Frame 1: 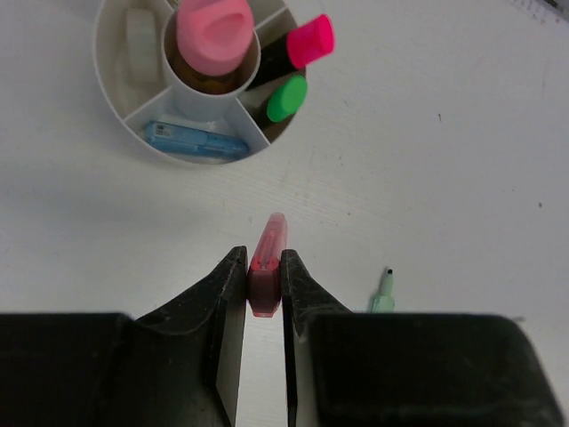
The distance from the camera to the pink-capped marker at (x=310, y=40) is 23.5 cm.
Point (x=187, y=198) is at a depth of 33.8 cm.
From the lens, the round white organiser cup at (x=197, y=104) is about 24.4 cm away.
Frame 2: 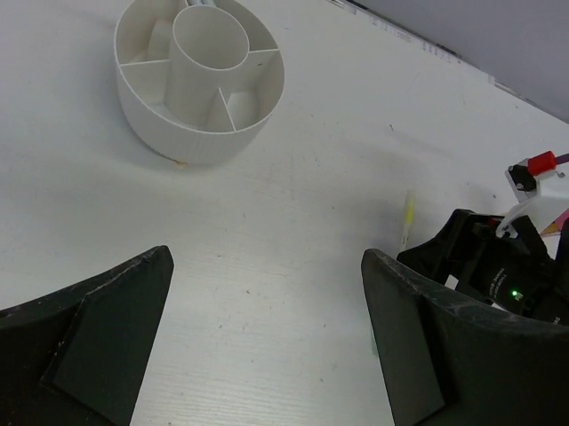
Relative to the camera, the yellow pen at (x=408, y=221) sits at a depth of 46.2 cm.
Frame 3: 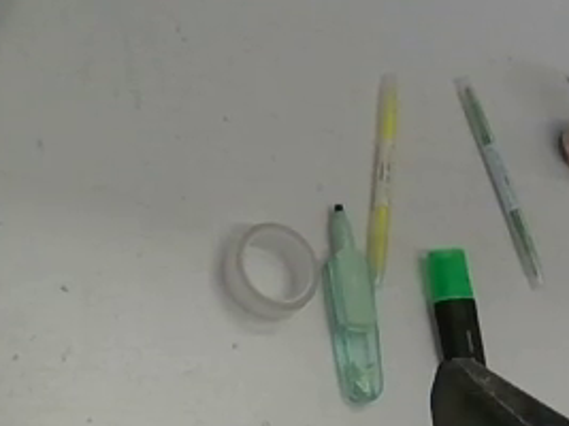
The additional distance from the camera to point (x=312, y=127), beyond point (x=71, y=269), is 10.4 cm.
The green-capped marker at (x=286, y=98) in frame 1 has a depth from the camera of 22.3 cm.
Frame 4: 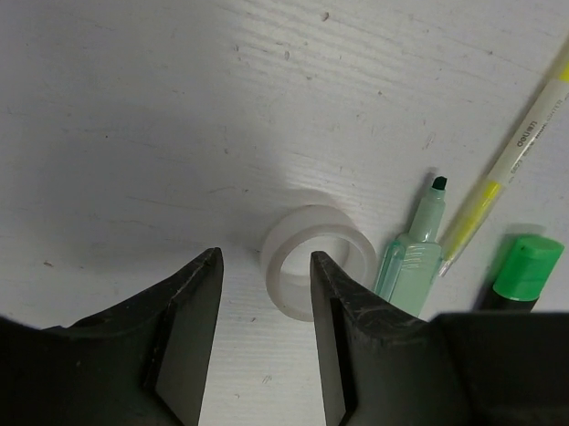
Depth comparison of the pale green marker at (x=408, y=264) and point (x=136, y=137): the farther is the pale green marker at (x=408, y=264).
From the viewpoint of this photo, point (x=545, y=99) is 15.8 cm away.
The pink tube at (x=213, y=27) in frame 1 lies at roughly 18.0 cm from the camera.
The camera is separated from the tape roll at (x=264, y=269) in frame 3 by 47.3 cm.
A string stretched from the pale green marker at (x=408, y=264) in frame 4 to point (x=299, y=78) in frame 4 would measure 9.9 cm.
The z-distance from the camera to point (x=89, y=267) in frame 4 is 15.0 cm.
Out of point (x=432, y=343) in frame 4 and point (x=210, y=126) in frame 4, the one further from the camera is point (x=210, y=126) in frame 4.
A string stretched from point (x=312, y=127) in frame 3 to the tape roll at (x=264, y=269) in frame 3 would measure 10.5 cm.
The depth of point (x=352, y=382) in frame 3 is 46.1 cm.
